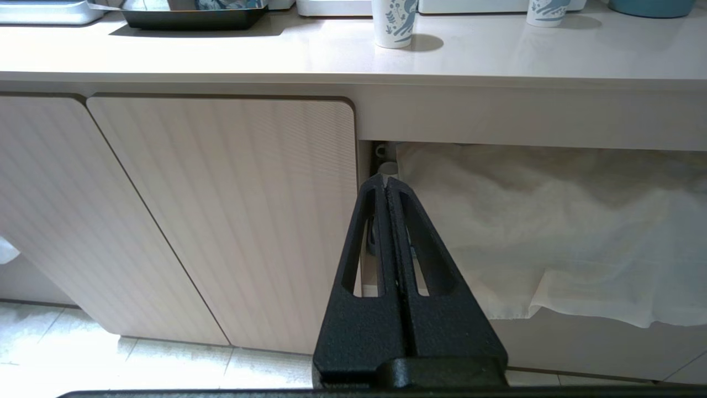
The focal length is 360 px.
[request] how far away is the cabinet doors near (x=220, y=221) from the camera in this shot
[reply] 0.689 m
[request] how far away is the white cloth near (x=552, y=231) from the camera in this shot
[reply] 0.748 m
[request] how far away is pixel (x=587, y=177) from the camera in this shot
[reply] 0.732 m
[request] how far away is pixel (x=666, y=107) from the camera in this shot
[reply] 0.455 m
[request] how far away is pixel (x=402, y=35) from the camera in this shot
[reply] 0.512 m
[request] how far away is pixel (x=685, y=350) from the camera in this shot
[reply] 0.859 m
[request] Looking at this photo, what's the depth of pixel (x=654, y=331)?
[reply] 0.818 m
